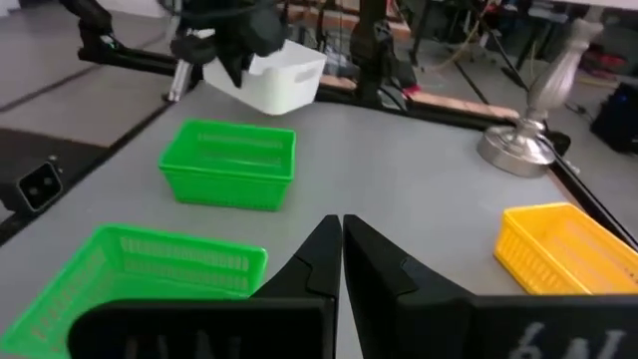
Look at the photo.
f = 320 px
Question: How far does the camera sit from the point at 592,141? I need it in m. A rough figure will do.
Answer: The point at 592,141 is at a depth of 2.55 m.

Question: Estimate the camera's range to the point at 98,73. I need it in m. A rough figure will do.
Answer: Seen from the camera, the point at 98,73 lies at a depth of 2.47 m.

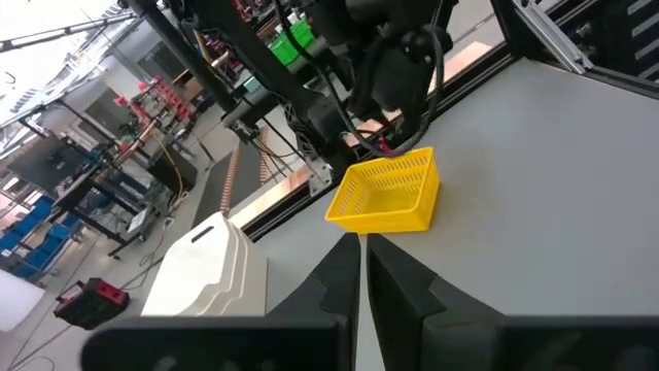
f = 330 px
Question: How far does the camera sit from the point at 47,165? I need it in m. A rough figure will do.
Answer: The point at 47,165 is at a depth of 3.48 m.

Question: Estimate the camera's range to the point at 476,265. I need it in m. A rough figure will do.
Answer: Seen from the camera, the point at 476,265 lies at a depth of 0.36 m.

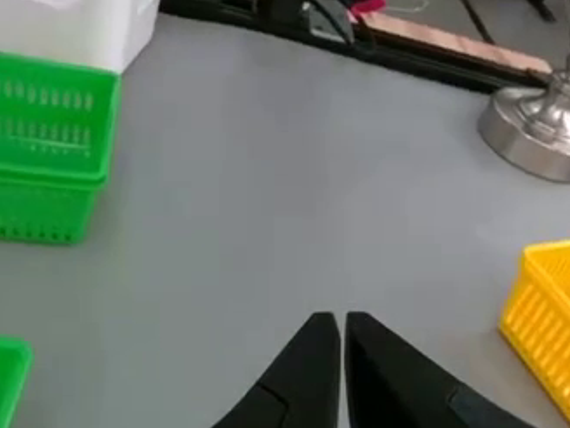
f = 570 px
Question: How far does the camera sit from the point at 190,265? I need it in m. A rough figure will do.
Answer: The point at 190,265 is at a depth of 0.35 m.

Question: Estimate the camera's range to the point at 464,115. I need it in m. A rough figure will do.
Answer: Seen from the camera, the point at 464,115 lies at a depth of 0.60 m.

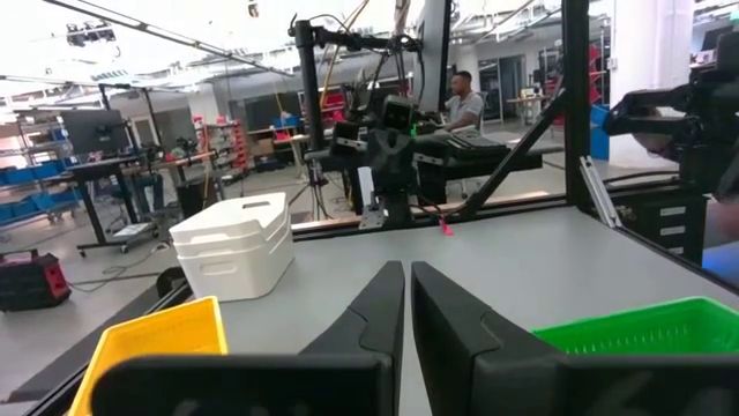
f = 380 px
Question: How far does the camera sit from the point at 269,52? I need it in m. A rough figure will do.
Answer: The point at 269,52 is at a depth of 4.47 m.

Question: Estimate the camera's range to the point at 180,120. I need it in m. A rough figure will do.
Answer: Seen from the camera, the point at 180,120 lies at a depth of 4.58 m.

